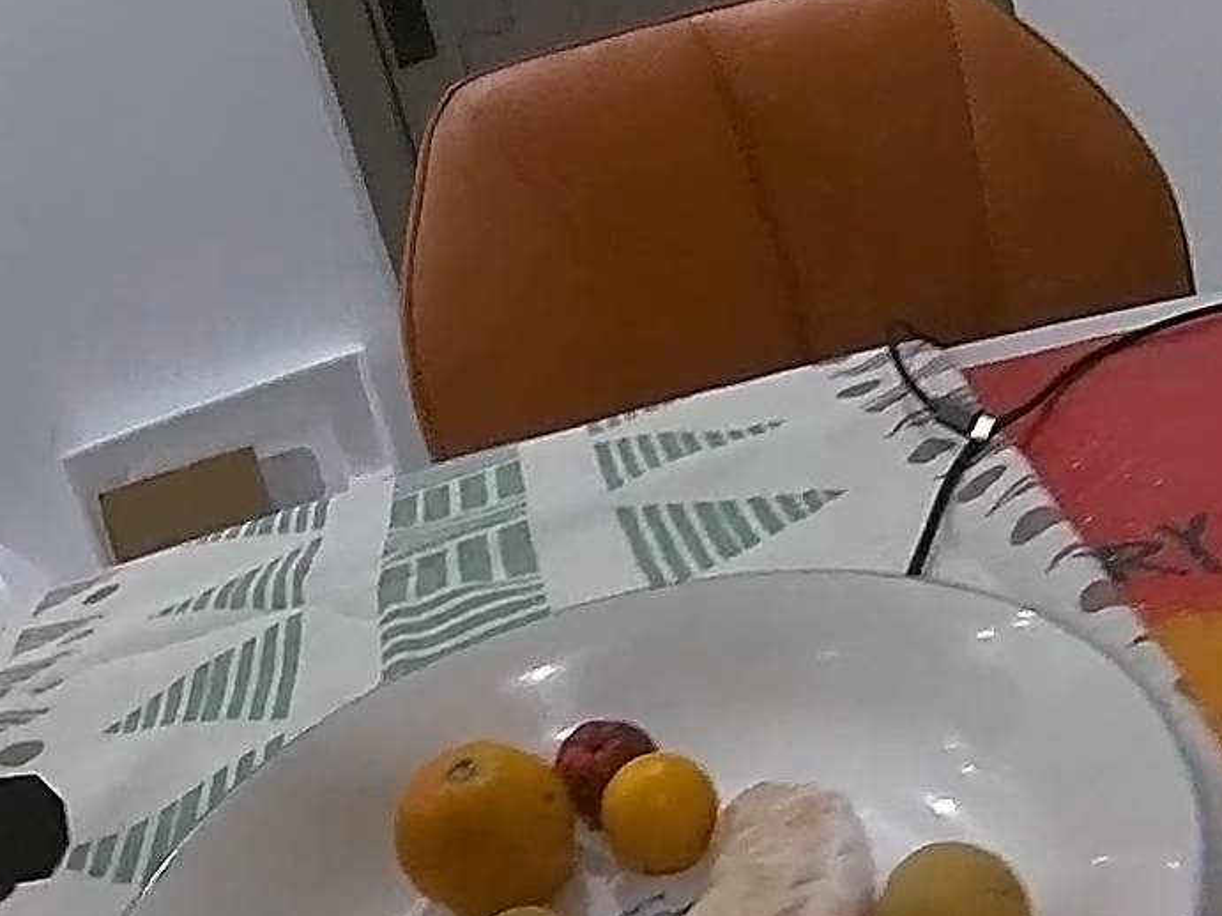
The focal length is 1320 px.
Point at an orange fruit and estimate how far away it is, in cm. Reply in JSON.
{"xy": [481, 819], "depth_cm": 26.6}
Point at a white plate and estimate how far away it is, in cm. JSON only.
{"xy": [943, 706], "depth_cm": 26.5}
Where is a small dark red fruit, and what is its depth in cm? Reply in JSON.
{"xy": [598, 747], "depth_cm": 29.1}
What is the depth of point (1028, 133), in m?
0.738
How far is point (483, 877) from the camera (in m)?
0.267
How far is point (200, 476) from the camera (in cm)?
173.3
